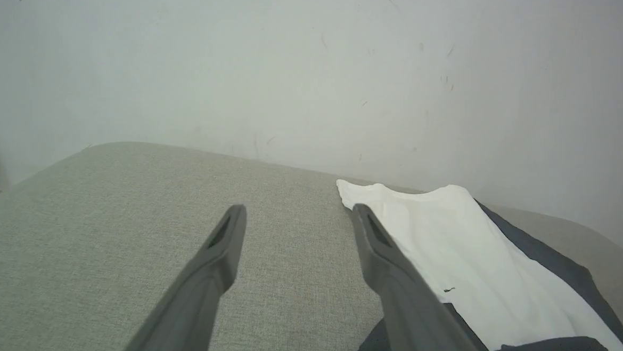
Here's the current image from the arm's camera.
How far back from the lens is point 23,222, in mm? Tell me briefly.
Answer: The z-distance from the camera to point 23,222 is 267 millimetres.
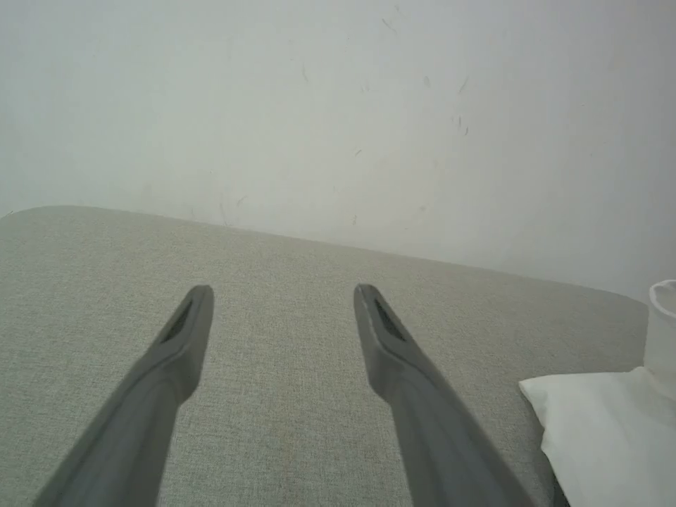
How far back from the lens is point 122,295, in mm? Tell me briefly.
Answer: The z-distance from the camera to point 122,295 is 313 millimetres.
